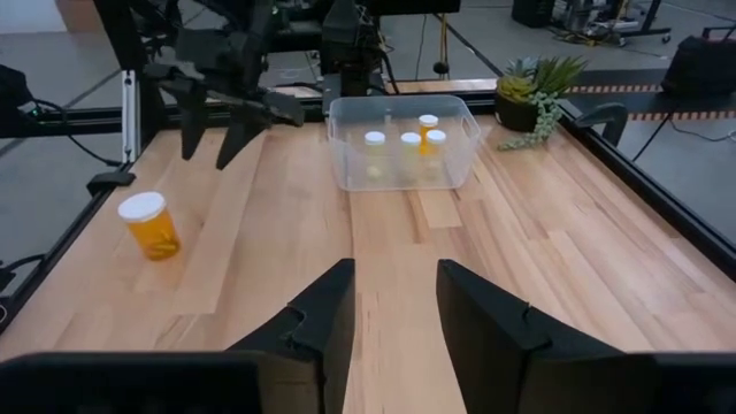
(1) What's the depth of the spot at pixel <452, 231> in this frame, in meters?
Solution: About 0.453 m from the camera.
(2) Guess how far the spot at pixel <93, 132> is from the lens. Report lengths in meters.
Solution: Looks like 0.677 m.
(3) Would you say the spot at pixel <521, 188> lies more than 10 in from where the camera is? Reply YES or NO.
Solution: YES
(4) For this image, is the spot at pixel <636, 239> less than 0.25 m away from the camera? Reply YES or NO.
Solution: NO
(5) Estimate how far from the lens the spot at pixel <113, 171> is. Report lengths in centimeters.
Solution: The spot at pixel <113, 171> sits about 60.6 cm away.
